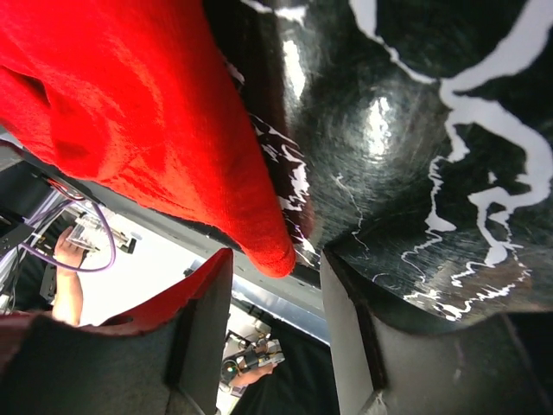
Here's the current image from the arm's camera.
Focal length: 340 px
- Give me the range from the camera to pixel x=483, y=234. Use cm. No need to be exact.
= 8
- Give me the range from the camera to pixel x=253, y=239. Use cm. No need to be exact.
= 12
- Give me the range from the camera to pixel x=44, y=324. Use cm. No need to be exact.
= 4
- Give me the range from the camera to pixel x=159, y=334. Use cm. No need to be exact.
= 6
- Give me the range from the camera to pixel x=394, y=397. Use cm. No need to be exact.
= 6
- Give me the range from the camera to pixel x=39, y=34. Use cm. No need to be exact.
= 8
